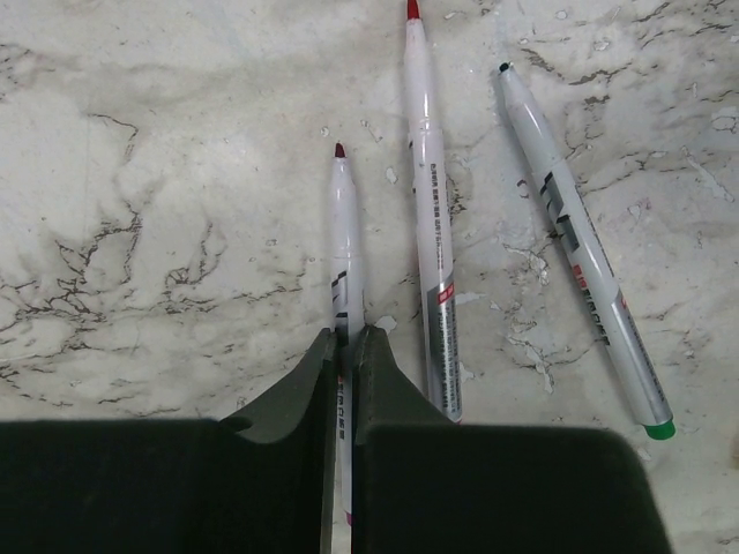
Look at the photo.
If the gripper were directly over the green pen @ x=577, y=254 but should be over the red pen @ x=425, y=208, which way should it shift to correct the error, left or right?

Left.

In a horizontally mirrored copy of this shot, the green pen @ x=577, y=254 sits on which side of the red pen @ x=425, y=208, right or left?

Left.

